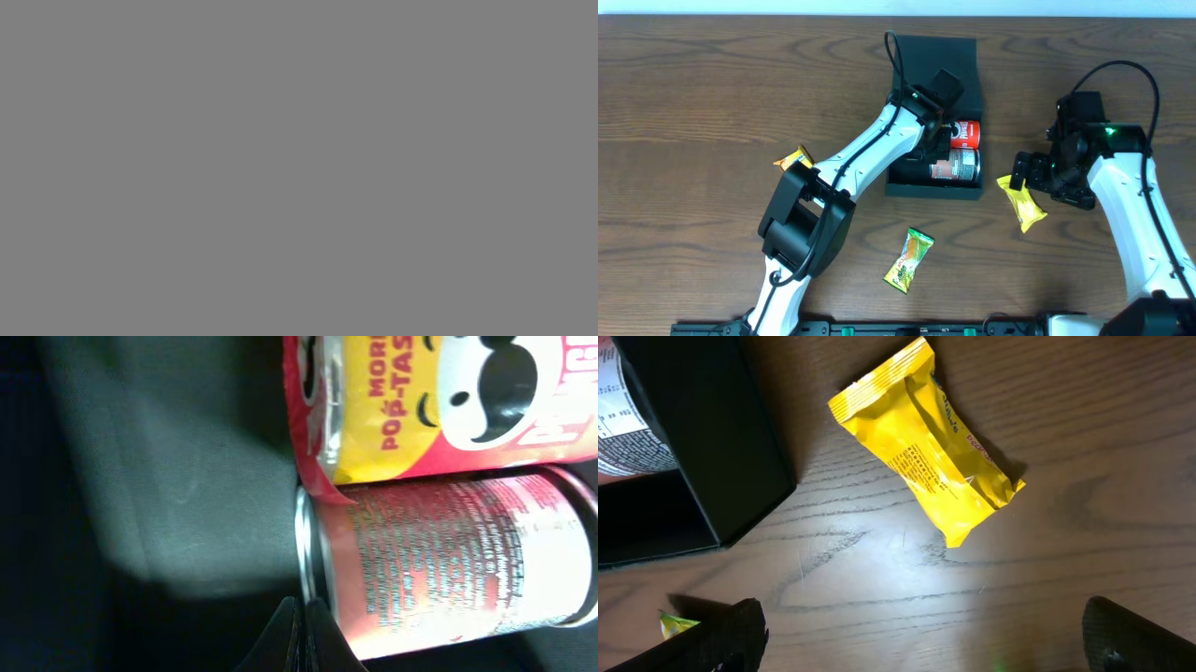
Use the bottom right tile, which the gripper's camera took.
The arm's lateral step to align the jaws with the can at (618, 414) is five inches to the left.
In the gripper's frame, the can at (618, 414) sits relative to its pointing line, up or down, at two inches up.
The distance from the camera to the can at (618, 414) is five inches.
